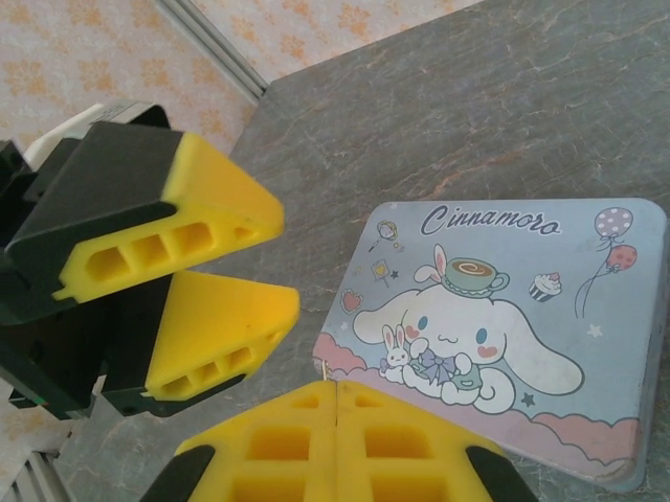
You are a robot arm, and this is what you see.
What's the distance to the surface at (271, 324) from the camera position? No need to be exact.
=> 158 mm
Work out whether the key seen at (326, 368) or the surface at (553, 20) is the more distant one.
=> The surface at (553, 20)
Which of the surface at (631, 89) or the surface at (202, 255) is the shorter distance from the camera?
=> The surface at (202, 255)
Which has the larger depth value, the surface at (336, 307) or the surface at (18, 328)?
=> The surface at (336, 307)
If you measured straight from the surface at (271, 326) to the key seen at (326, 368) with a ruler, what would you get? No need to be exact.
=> 108 mm
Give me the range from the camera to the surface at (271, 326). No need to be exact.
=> 158 mm
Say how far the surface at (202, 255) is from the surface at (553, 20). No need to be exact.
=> 441 mm
